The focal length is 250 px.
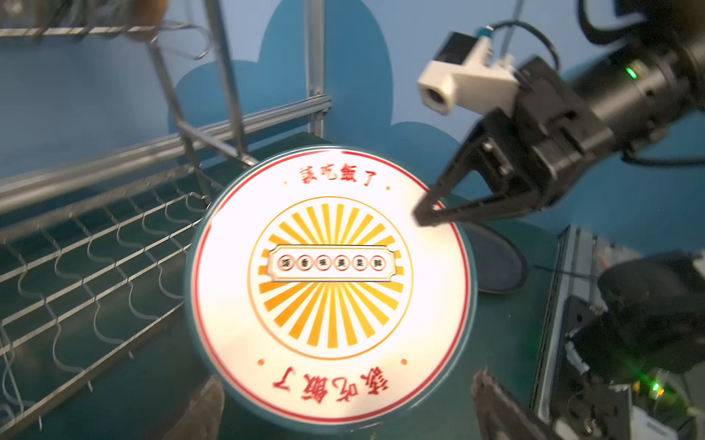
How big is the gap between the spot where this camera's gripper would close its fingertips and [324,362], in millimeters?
59

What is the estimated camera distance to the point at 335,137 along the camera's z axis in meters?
0.770

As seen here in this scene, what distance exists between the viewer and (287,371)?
0.141 meters

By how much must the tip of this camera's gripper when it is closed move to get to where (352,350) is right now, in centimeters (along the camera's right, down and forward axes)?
(0.2, 1.6, 6.0)

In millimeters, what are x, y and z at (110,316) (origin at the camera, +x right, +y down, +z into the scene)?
(-293, 91, 303)

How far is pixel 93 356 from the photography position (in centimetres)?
27.1

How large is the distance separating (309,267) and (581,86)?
0.192 meters

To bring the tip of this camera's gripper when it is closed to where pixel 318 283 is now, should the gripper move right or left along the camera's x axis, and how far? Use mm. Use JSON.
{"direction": "left", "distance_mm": 21}

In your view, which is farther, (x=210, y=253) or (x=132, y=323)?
(x=132, y=323)

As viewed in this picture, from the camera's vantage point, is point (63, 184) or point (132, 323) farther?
point (63, 184)

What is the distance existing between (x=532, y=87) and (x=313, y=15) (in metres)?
0.631

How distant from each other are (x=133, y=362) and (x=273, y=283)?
0.238m

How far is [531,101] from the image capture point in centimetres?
15.0

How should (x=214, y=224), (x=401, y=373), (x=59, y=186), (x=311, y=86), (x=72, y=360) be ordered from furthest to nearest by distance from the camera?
(x=311, y=86), (x=59, y=186), (x=72, y=360), (x=214, y=224), (x=401, y=373)

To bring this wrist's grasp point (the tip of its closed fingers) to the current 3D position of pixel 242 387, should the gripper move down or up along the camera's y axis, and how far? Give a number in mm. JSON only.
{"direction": "down", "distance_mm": 24}

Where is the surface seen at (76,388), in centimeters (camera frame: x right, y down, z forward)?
(-27.8, 14.4, 24.9)

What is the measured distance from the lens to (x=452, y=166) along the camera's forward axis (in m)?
0.191

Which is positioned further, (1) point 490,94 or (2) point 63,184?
(2) point 63,184

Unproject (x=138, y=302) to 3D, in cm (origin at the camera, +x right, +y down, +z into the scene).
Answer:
(-27.0, 7.9, 31.8)

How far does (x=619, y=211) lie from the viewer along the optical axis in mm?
460

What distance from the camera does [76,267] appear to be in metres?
0.342

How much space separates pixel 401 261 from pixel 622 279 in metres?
0.267

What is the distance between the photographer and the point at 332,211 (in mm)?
196

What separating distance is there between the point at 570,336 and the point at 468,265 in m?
0.270

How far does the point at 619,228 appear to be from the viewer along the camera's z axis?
473 mm

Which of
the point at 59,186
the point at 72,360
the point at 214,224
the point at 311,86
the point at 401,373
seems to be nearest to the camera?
the point at 401,373

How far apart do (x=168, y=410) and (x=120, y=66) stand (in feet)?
1.580
